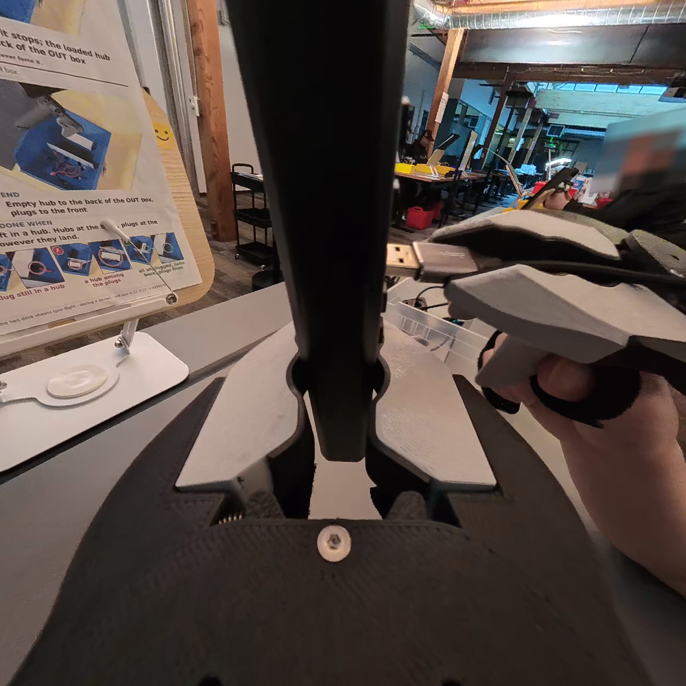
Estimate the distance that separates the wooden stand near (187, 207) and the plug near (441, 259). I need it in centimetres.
36.7 cm
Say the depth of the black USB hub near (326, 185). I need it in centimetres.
5.0 cm
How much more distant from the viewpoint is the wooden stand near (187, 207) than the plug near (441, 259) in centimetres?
25.6 cm
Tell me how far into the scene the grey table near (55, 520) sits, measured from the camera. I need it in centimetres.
26.2 cm
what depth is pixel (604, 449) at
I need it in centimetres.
18.1 cm
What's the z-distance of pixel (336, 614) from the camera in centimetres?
4.2 cm
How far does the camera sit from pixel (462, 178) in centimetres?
453.9 cm
